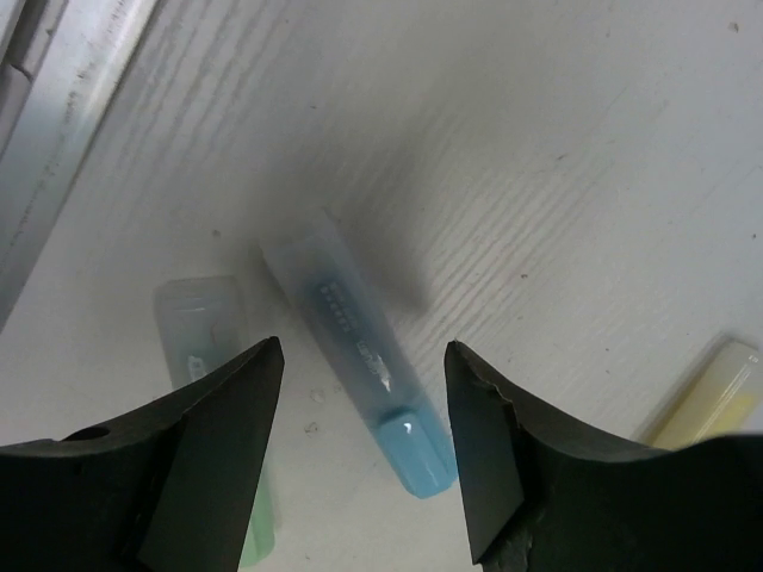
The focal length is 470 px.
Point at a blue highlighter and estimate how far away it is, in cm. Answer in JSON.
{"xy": [311, 262], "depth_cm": 14.6}
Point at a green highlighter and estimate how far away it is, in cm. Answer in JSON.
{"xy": [199, 312], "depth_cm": 15.3}
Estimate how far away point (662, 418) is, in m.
0.197
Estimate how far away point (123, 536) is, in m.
0.062
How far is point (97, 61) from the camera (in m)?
0.121
